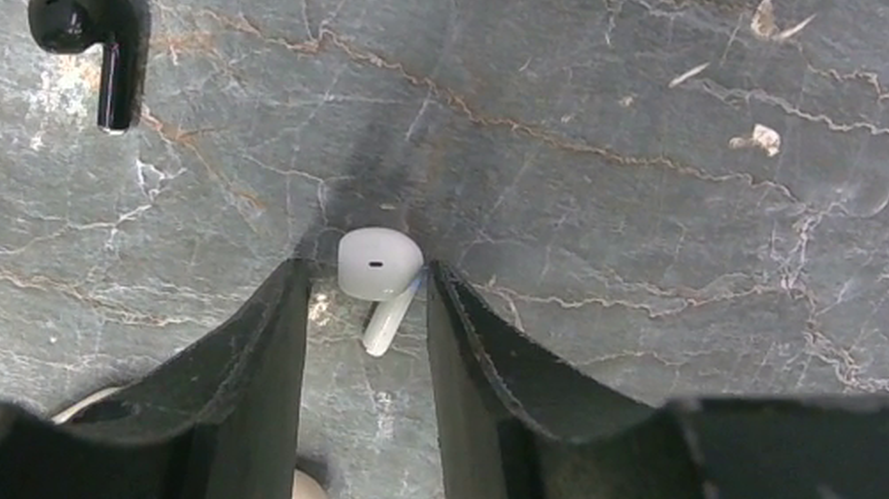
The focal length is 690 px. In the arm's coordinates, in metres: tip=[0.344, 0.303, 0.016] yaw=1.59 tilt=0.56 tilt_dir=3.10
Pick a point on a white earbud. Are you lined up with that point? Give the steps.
White earbud: pixel (379, 266)
Spot straight below the gripper: (366, 278)
Gap right in the image ~ 0.002 m
Gap up in the image ~ 0.004 m
Image right, in the arm's axes = (cos(yaw), sin(yaw)) = (cos(1.59), sin(1.59)) = (-0.019, 1.000)
Image up, in the arm's axes = (-sin(yaw), cos(yaw)) = (-1.000, -0.019)
Move = gap right * image right + gap up * image up = 0.002 * (-0.019, 1.000) + 0.004 * (-1.000, -0.019) = (-0.004, 0.002) m
Goal = tip + move = (0.344, 0.303) + (-0.004, 0.002) = (0.340, 0.305) m
Distance to move = sqrt((-0.004)**2 + 0.002**2) = 0.004 m
Lined up (within 0.02 m)? 0.004 < 0.02, so yes
